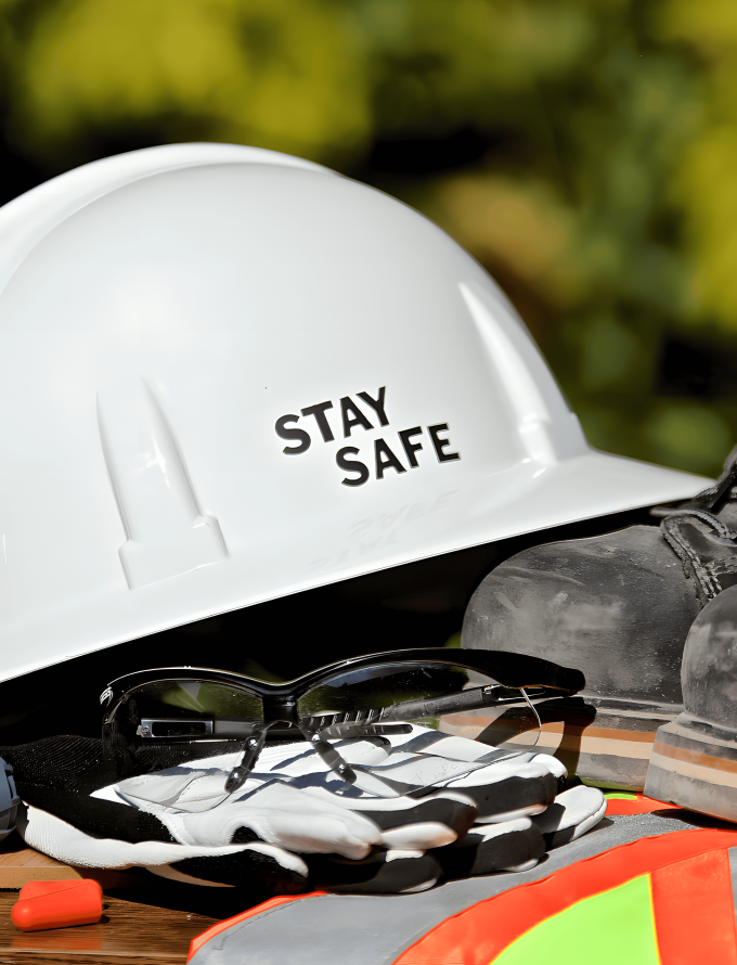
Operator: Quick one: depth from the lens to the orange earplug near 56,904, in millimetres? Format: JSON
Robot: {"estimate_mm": 360}
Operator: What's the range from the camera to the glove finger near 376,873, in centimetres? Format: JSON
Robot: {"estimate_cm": 35.4}
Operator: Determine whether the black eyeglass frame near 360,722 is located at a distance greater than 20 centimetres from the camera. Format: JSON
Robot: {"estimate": true}
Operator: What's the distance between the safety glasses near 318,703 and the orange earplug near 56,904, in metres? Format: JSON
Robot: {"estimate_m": 0.097}
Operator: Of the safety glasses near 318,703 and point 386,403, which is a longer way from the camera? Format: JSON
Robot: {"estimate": "point 386,403"}
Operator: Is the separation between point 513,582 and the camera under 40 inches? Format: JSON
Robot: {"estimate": true}
